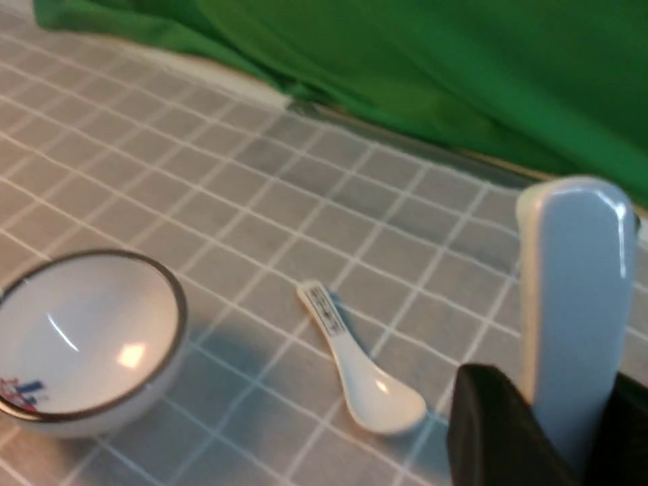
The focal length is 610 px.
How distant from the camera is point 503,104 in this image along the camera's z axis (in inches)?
18.35

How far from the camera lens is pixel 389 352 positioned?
374mm

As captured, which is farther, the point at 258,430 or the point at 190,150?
the point at 190,150

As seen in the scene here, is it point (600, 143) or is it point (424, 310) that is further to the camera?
point (600, 143)

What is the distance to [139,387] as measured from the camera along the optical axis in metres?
0.30

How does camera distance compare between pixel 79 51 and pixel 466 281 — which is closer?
pixel 466 281

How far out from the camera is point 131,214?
464 mm

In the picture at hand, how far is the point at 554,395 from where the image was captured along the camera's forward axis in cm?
10.1

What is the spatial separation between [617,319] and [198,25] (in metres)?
0.58

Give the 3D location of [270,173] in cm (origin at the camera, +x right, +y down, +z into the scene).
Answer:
(-4.3, -5.6, 49.2)

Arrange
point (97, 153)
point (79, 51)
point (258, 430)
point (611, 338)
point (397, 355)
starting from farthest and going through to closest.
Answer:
point (79, 51) → point (97, 153) → point (397, 355) → point (258, 430) → point (611, 338)

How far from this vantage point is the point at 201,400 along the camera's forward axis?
0.35 metres

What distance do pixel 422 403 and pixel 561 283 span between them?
9.40 inches

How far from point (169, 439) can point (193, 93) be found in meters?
0.35

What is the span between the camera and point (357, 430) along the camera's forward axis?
0.34m

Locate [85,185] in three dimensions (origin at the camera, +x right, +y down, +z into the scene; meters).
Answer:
(-0.191, -0.046, 0.489)

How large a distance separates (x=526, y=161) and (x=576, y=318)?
1.337 feet

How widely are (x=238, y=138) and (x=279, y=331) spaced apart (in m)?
0.21

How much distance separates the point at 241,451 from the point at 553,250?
273 millimetres

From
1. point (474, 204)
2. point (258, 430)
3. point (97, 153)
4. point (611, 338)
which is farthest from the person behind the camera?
point (97, 153)

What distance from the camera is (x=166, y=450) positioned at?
0.33m

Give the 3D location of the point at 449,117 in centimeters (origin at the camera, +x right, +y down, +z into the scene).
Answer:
(10.1, -10.2, 50.0)

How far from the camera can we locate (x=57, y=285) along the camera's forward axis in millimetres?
359
